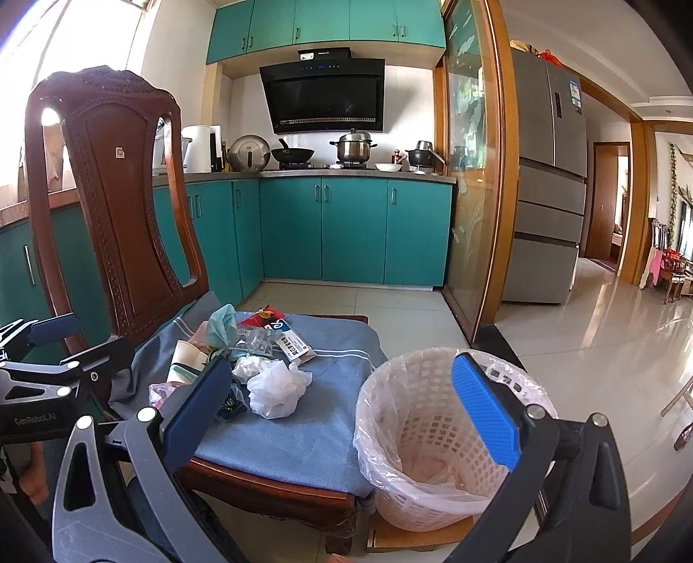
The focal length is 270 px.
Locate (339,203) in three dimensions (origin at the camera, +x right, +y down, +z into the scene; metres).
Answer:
(-0.024, -0.493, 1.653)

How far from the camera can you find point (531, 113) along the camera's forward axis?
1129mm

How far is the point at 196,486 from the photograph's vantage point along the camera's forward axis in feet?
0.872

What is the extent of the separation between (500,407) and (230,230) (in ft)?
4.814

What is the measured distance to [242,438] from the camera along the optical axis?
28.7 cm

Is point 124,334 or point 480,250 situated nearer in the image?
point 124,334

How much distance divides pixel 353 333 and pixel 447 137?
5.917 feet

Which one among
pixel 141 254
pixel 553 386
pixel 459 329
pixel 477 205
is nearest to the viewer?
pixel 141 254

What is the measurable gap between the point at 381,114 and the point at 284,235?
3.939ft

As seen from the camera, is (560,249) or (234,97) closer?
(560,249)

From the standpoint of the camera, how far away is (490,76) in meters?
0.814

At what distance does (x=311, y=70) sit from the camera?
145.0cm

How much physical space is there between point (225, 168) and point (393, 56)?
155.7cm

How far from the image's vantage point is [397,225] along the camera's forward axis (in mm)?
1670

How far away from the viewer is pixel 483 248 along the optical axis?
3.756ft

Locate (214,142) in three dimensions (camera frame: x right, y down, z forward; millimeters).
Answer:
(-655, -702, 1107)

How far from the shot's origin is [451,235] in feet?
5.432

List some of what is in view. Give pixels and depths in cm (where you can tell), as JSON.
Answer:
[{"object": "white mesh bin", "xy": [433, 438]}, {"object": "white crumpled bag", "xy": [275, 390], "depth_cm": 31.0}]
